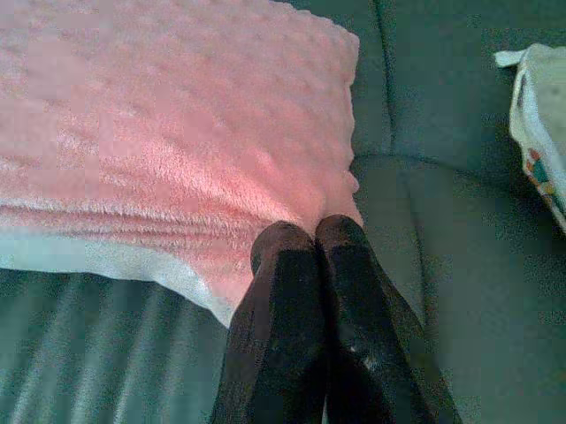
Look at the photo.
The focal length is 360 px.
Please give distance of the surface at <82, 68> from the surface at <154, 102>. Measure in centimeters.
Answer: Looks like 4.4 centimetres.
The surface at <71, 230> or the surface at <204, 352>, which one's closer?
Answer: The surface at <71, 230>, it seems.
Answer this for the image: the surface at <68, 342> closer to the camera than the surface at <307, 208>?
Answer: no
